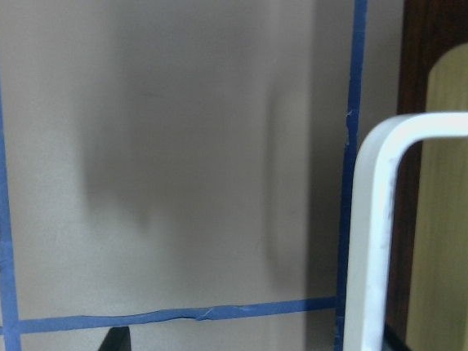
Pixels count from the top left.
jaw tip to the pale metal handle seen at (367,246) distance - 6.2 cm.
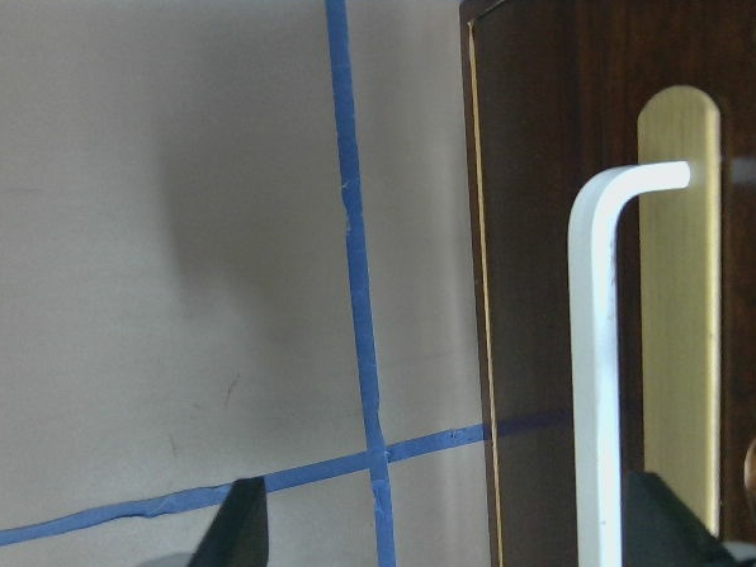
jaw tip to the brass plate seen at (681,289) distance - 8.8 cm.
